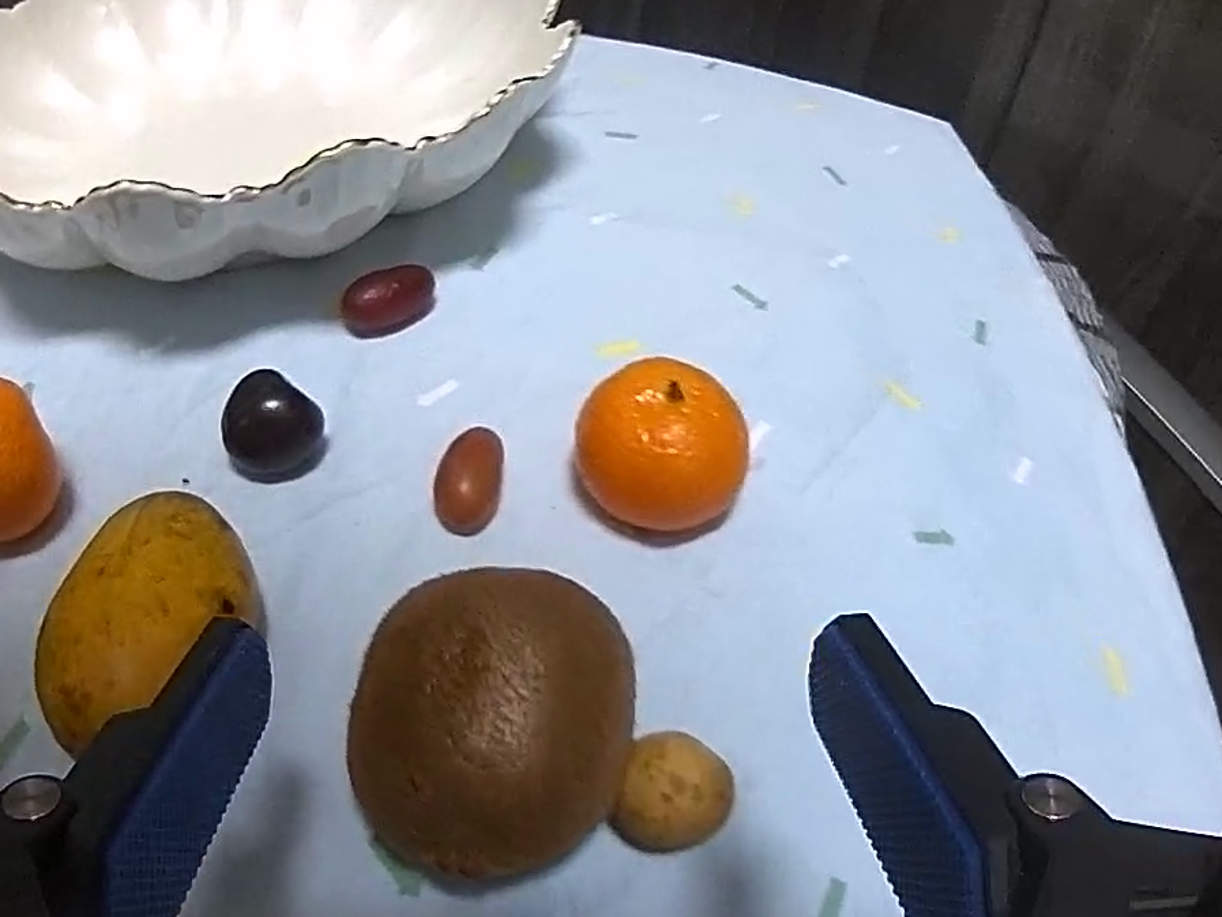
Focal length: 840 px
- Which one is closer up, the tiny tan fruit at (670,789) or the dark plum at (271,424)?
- the tiny tan fruit
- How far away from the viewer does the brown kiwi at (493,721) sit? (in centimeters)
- 13.6cm
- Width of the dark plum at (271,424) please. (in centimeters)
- 3.0cm
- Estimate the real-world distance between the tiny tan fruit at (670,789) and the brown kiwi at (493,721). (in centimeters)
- 4.3cm
